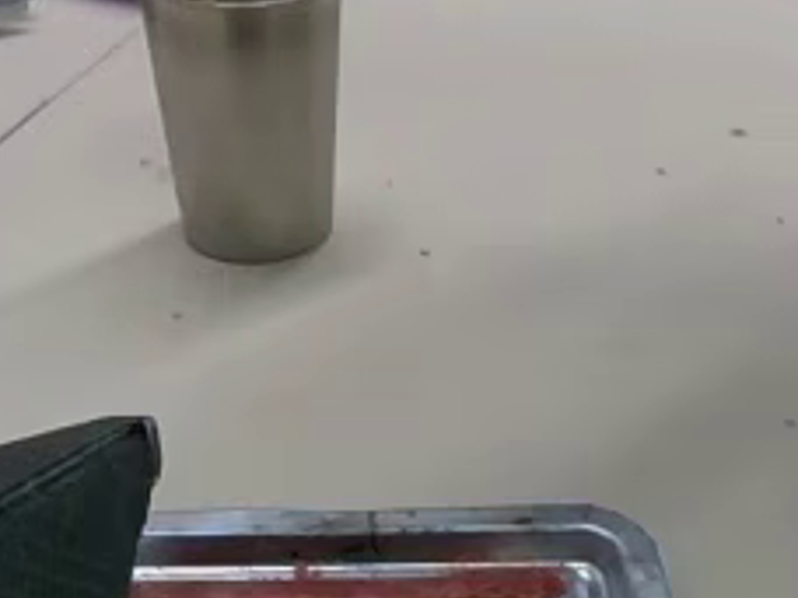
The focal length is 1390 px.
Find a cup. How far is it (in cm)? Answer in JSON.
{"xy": [246, 54], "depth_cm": 38.6}
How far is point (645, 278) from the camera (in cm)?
42.3
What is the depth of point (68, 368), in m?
0.370
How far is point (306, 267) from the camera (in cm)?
42.0
